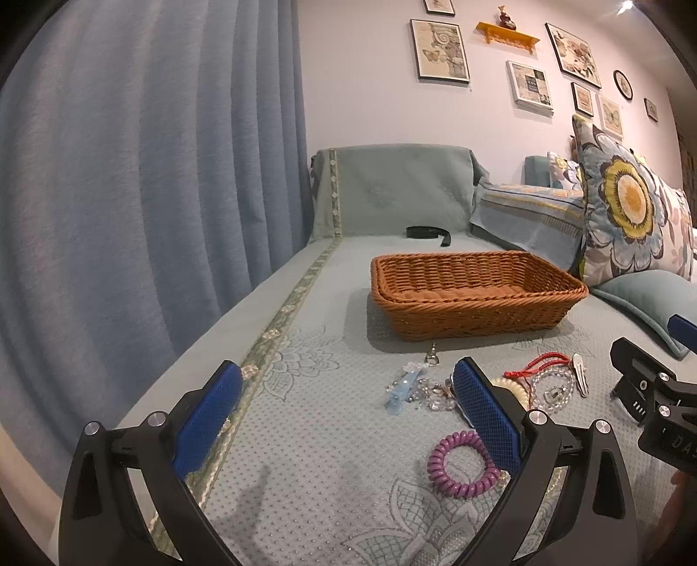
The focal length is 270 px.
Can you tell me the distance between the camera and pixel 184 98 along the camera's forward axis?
0.353 metres

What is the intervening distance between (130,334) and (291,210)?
0.872 meters

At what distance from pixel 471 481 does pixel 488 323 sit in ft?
0.624

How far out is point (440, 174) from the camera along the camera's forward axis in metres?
1.123

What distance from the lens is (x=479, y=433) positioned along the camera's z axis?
0.255 ft

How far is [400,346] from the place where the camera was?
0.296 m

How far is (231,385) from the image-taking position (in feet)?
0.321

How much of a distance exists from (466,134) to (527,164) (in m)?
0.406

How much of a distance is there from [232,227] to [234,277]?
126mm

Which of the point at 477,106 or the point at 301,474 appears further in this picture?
the point at 477,106

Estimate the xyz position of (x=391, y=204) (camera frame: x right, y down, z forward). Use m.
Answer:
(0.195, -0.378, 1.161)

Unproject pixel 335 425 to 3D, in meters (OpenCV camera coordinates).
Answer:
(-0.010, 0.110, 0.196)

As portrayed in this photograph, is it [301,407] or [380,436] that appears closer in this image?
[380,436]

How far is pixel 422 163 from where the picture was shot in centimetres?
112.8

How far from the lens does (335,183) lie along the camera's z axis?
46.58 inches

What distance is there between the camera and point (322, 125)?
1.234m

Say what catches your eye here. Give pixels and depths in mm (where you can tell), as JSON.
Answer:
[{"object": "blue curtain", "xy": [153, 196], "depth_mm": 353}, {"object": "brown wicker basket", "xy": [475, 314], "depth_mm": 264}, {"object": "purple coil band", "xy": [462, 464]}, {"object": "pale blue clip", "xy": [403, 385], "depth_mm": 218}]

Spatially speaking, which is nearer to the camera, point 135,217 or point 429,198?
point 135,217
